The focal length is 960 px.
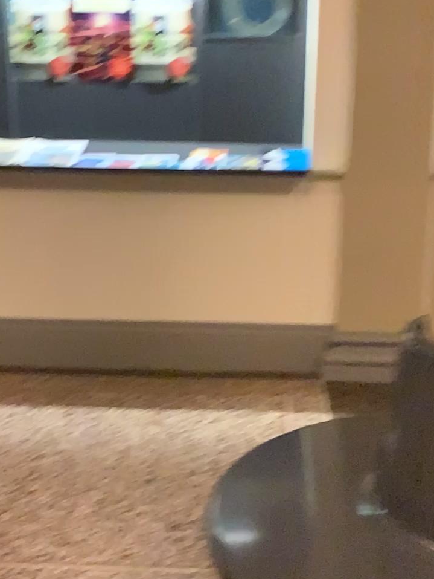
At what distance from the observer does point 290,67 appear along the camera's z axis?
15.4 feet

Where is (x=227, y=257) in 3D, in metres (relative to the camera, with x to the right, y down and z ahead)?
(0.05, -0.15, 4.57)

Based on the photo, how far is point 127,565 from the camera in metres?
2.82

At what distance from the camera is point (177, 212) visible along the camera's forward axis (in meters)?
4.53

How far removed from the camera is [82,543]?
9.67 feet

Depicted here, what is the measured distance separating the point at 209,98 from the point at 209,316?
106 cm

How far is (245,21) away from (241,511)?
311cm

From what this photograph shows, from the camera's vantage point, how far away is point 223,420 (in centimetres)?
396

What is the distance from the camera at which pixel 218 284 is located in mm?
4601

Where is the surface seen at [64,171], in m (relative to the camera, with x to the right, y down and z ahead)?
(-0.71, -0.55, 4.52)

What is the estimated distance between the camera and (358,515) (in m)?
2.18

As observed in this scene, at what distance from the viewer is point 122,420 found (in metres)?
3.95

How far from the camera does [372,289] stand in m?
4.50

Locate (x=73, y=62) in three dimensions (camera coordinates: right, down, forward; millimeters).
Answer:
(-697, -1099, 4711)
